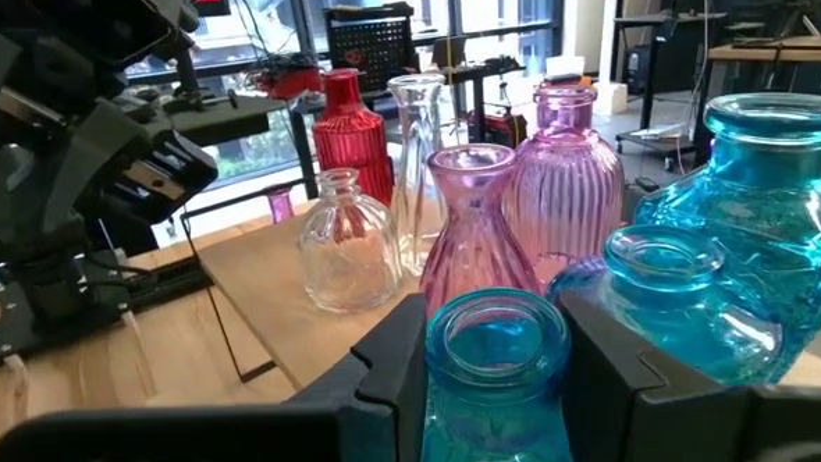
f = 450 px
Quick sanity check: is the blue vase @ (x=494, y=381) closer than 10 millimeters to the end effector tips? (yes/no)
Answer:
no
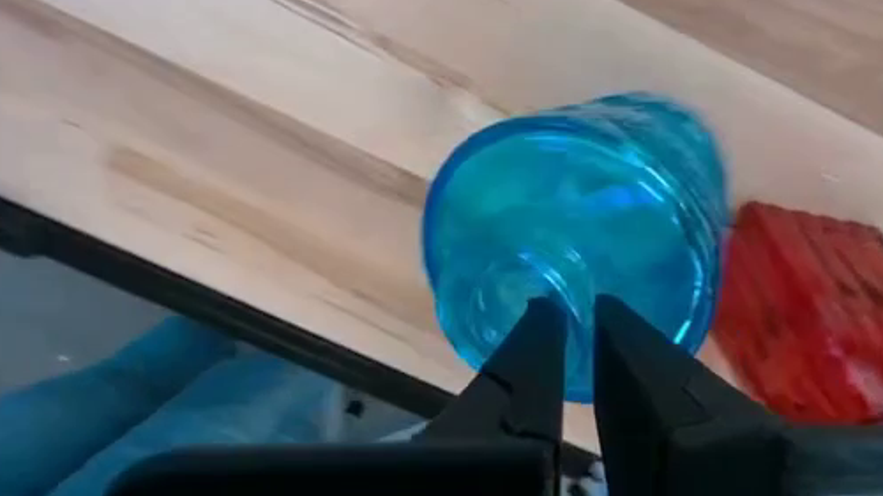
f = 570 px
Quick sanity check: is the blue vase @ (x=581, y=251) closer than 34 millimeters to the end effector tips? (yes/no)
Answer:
yes
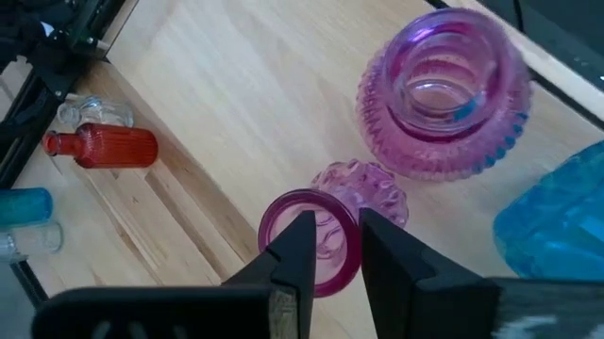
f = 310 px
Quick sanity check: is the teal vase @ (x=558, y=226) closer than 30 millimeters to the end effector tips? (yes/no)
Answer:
no
